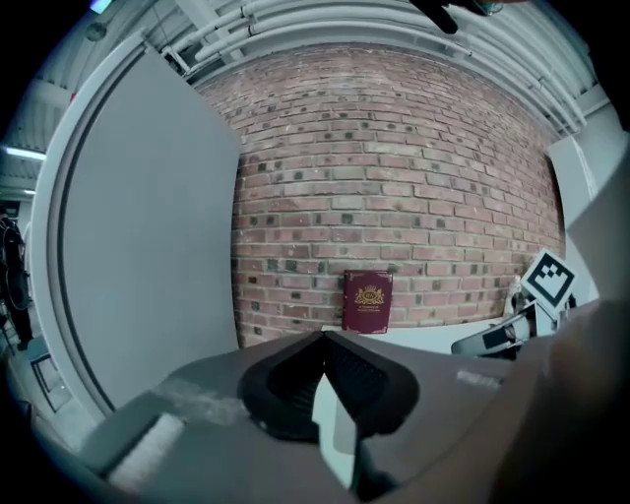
**Tell me how far into the scene the surface at (262, 330) sits, measured from the camera. Answer in centimeters. Digits only.**
57.1

**Camera-to-surface at (377, 163) range? Answer in centimeters. Digits only.**
48.3

**closer to camera: the surface at (354, 258) or the surface at (413, 351)?**
surface at (413, 351)

**Which is more close to camera, the surface at (185, 208) or the surface at (428, 171)?**
surface at (185, 208)

